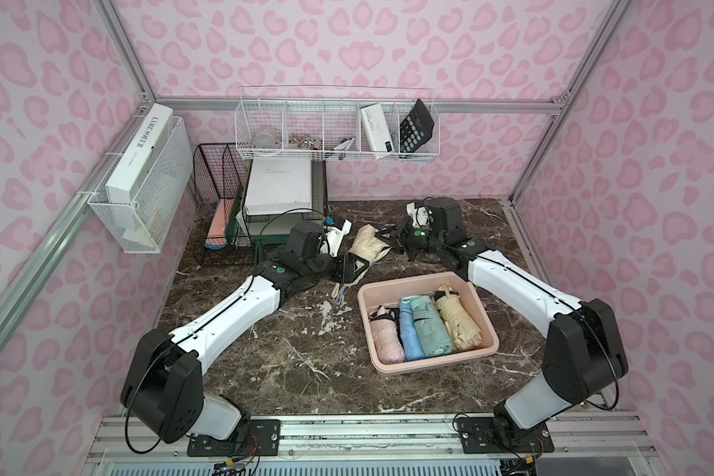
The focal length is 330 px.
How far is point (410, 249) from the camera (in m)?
0.760
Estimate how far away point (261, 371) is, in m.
0.847
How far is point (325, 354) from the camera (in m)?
0.873
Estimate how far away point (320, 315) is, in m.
0.946
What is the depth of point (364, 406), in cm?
79.4
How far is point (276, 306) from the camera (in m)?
0.584
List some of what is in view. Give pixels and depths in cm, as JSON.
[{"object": "mint green folded umbrella", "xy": [434, 338], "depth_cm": 76.8}, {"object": "pink plastic storage box", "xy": [419, 321], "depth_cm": 82.4}, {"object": "blue folded umbrella", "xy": [413, 350], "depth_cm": 79.3}, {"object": "pink folded umbrella", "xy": [389, 342], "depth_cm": 81.6}, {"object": "black wire file rack", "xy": [231, 224], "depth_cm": 107.6}, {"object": "green document tray", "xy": [265, 229], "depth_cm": 69.6}]
